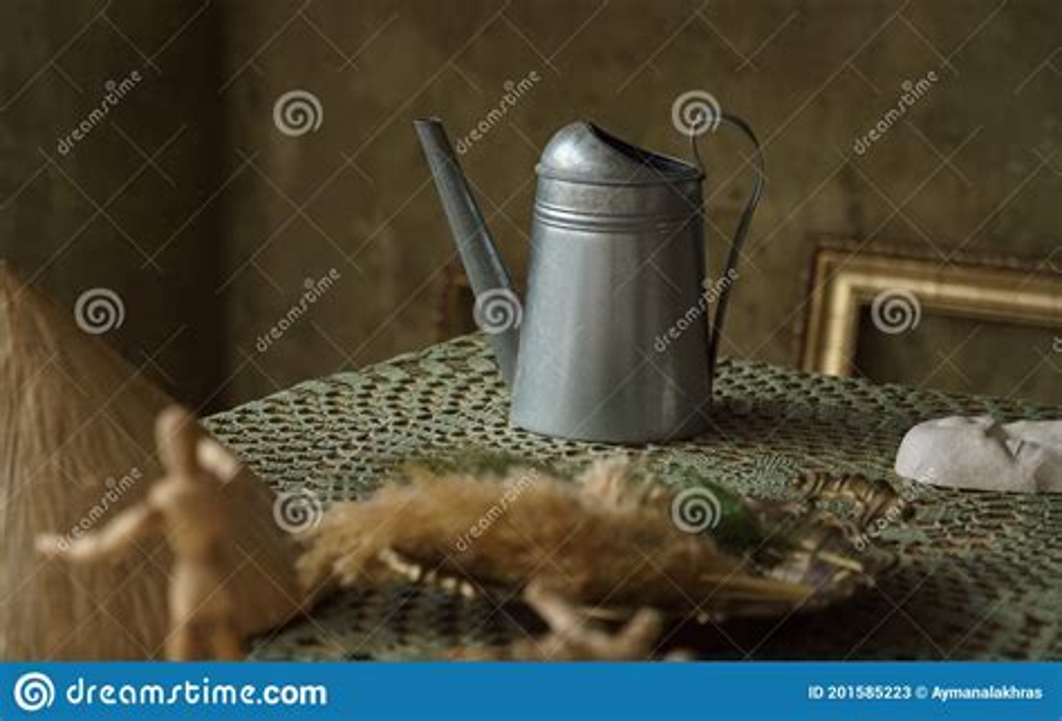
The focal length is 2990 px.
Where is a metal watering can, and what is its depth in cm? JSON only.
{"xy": [599, 285], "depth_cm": 208.7}
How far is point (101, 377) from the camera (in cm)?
171.2
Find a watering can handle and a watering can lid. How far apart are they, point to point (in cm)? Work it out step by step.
Watering can handle: pixel (738, 233), depth ≈ 218.1 cm
Watering can lid: pixel (608, 160), depth ≈ 208.2 cm
Difference in the image plane ≈ 10.8 cm
Depth difference = 218.1 - 208.2 = 9.9 cm
Straight-line distance = √(difference in the image plane² + depth difference²) = √(10.8² + 9.9²) = 14.7 cm
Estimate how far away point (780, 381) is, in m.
2.234
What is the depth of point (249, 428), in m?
2.031
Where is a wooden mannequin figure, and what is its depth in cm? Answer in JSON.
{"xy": [184, 536], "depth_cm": 167.0}
